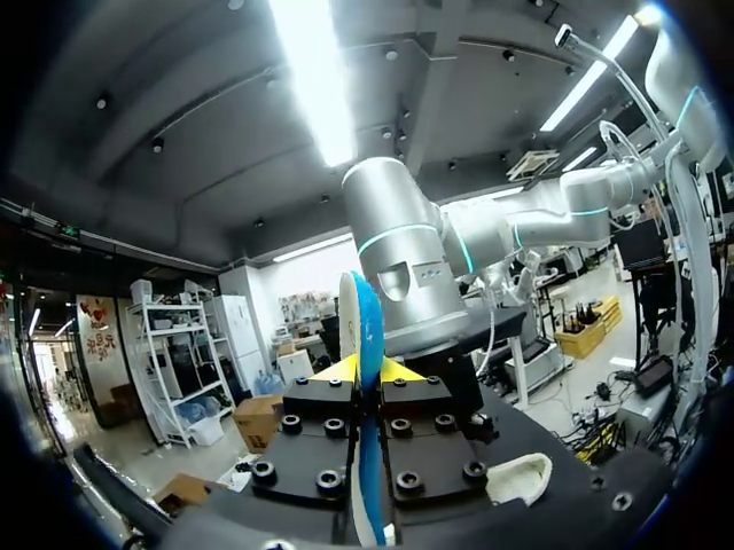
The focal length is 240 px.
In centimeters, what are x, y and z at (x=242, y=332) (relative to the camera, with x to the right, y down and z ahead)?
(-228.1, 115.5, 383.3)

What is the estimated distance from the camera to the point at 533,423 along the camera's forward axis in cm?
34.7

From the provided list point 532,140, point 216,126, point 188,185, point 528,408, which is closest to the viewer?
point 528,408

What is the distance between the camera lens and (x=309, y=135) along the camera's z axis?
281.2 cm

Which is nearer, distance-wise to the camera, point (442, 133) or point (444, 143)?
point (442, 133)

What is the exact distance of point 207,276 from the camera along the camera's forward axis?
4321mm

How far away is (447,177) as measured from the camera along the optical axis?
15.548 ft

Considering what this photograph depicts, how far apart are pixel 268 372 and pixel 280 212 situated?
312.7 cm

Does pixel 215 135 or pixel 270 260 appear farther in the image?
pixel 270 260

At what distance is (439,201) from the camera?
4.693 meters

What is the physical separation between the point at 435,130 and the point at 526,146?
2.318 m

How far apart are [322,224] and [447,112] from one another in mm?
3112

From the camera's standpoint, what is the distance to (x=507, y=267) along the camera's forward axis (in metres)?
1.361

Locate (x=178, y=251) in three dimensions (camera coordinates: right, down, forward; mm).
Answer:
(-3216, -290, 3146)

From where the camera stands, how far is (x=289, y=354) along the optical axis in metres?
3.917

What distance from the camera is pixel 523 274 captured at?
1.610 meters

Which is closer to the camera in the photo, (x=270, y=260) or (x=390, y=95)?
(x=390, y=95)

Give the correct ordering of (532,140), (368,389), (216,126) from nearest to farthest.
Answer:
(368,389) < (216,126) < (532,140)

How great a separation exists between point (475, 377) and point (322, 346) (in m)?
4.618

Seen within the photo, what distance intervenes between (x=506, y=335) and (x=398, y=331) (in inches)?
53.70

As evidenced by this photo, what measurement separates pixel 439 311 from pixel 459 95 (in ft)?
12.048

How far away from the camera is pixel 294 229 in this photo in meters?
4.730

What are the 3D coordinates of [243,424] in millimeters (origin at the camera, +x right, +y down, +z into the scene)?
(-964, 1197, 1390)
